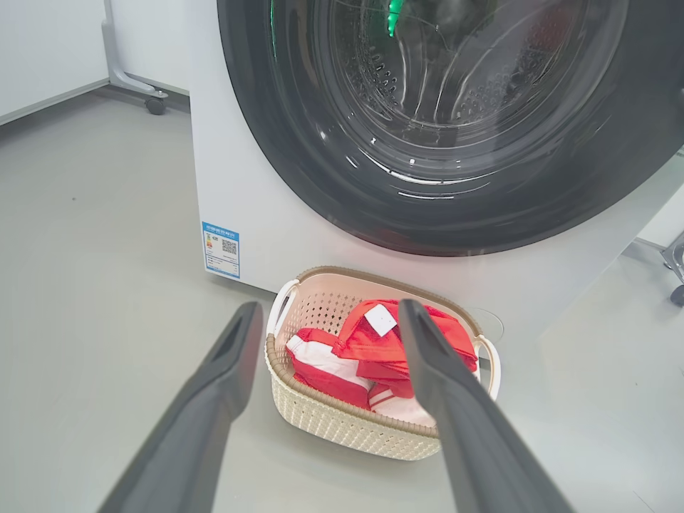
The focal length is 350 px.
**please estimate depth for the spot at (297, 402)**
0.42 meters

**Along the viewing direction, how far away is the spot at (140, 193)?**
0.72 meters

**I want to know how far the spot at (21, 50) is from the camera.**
0.76 meters

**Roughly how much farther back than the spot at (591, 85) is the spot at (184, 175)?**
0.46 meters

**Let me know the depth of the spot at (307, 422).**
0.45 meters

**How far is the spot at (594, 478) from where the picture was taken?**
0.58 meters

